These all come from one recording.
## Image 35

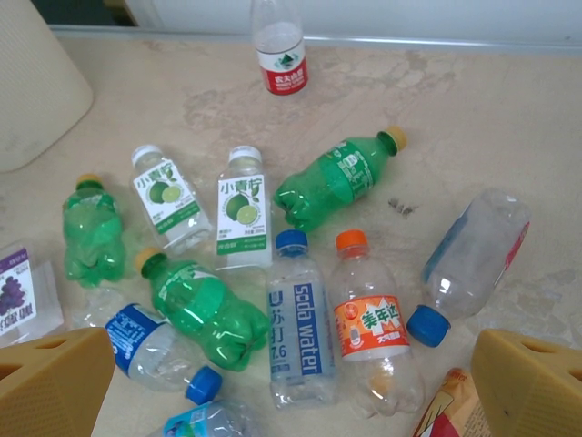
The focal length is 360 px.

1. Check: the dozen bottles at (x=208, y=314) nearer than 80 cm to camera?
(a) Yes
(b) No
(a)
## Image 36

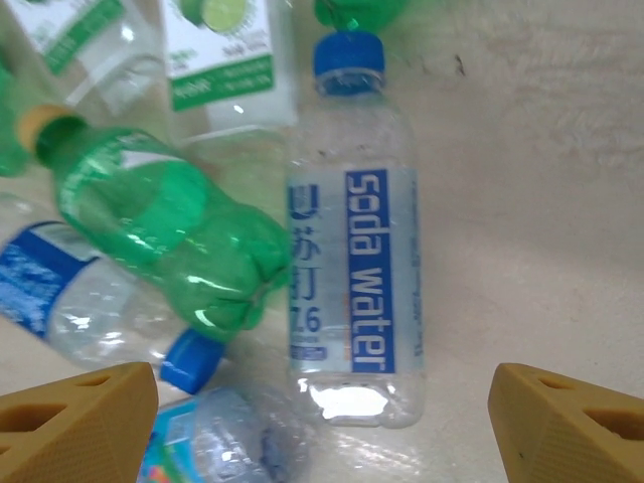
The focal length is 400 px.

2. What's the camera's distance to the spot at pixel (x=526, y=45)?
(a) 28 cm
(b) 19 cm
(b)
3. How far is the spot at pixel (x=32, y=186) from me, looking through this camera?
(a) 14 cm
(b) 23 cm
(b)
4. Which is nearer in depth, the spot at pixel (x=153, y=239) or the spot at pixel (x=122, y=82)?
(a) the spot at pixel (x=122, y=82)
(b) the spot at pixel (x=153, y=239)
(b)
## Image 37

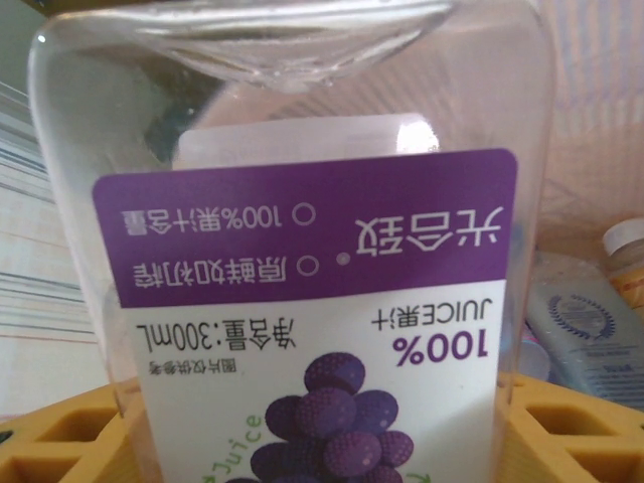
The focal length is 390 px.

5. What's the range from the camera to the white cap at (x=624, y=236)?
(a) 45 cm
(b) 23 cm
(b)
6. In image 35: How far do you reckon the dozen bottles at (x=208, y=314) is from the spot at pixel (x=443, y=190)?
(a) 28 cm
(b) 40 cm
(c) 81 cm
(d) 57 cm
(a)
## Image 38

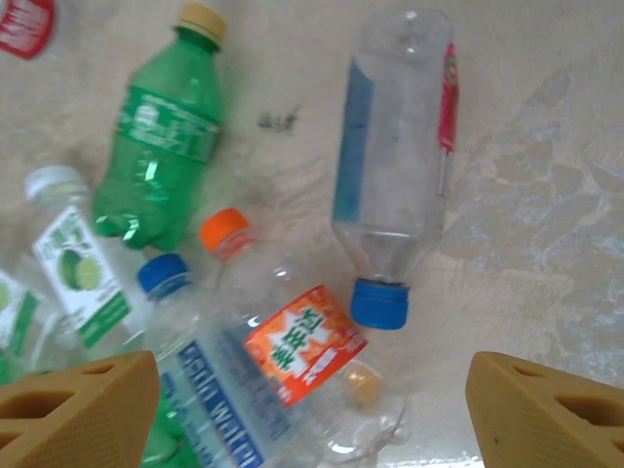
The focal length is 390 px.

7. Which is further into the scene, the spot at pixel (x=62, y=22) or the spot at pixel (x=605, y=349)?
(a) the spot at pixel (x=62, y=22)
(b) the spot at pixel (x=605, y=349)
(a)
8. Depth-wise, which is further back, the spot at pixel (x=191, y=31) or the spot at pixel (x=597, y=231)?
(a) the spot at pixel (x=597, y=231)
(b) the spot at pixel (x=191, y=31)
(b)
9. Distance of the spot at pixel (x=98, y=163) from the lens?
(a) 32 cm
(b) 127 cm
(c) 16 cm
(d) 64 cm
(a)
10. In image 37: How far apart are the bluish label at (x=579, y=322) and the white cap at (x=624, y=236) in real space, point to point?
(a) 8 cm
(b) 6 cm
(a)
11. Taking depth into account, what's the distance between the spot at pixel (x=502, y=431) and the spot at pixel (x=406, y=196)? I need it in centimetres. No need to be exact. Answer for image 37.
4 cm
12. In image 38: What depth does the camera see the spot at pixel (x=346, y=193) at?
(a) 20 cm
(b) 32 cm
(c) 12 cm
(a)
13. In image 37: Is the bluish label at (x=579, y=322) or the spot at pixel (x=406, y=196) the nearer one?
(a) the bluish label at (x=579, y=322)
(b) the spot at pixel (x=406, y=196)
(b)
